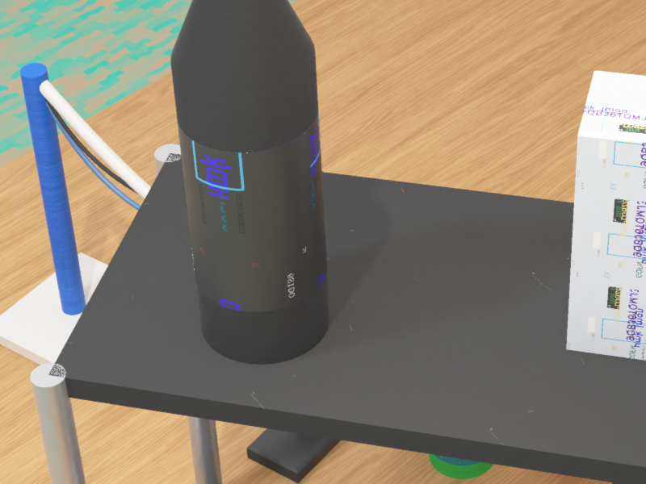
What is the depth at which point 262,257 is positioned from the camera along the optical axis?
3.277 feet

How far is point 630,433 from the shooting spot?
0.993 meters

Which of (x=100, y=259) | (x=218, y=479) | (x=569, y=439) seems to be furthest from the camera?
(x=100, y=259)

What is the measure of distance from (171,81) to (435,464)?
61.2cm

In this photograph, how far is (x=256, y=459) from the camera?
144.9cm

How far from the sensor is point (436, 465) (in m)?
1.436

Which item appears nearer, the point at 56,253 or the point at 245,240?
the point at 245,240

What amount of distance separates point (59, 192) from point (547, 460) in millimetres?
631

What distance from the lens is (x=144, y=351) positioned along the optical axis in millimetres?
1062

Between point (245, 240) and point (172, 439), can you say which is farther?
point (172, 439)

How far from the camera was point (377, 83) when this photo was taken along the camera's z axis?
6.111ft

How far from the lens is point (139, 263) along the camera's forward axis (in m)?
1.124

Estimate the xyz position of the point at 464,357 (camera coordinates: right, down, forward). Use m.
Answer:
(0.081, 0.066, 1.045)

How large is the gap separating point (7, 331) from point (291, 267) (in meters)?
0.614

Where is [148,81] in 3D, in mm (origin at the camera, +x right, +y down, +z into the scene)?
(-331, -305, 3488)

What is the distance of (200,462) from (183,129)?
0.472 m

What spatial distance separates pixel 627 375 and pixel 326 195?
244 millimetres

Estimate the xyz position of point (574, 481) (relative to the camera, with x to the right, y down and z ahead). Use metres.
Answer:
(0.195, 0.186, 1.423)

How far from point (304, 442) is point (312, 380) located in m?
0.419

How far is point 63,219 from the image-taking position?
1.515m

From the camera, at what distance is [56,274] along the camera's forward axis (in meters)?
1.556

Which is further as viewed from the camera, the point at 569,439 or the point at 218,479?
the point at 218,479

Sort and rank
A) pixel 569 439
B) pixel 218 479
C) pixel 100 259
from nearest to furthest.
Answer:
pixel 569 439 < pixel 218 479 < pixel 100 259
